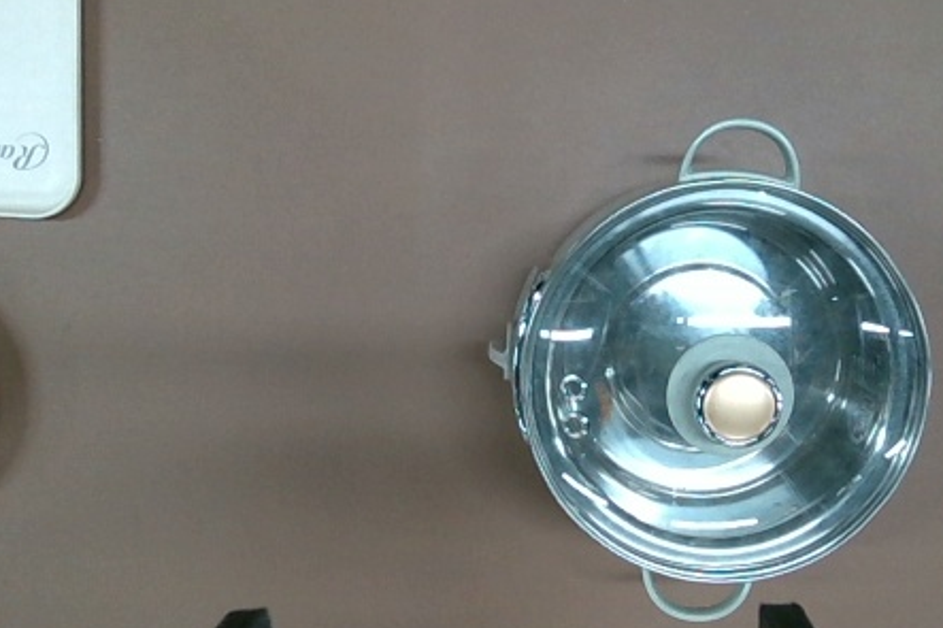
[INFO] pot (x, y): (x=731, y=409)
